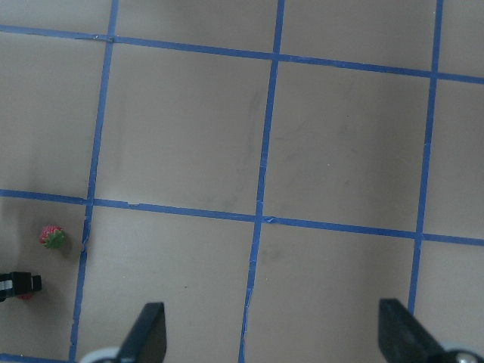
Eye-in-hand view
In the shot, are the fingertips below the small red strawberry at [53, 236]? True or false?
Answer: True.
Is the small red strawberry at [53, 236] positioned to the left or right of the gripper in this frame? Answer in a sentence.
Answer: From the hand's current position, the small red strawberry at [53, 236] is to the left.
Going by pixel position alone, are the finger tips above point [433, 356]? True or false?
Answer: True.
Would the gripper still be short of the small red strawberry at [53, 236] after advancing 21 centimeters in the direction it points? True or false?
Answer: true
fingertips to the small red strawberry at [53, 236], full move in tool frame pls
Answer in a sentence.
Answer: Using the gripper's own axes, the move from the fingertips to the small red strawberry at [53, 236] is 27.3 centimeters to the left, 4.8 centimeters down and 30.9 centimeters forward.
